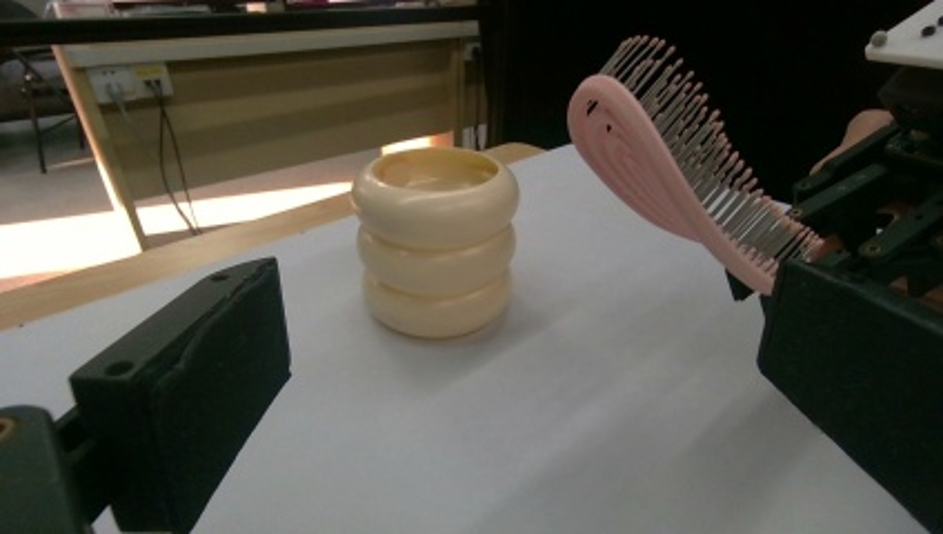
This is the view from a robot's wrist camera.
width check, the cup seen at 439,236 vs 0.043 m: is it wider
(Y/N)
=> Y
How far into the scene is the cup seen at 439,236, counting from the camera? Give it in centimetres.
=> It's about 26.7 cm away.
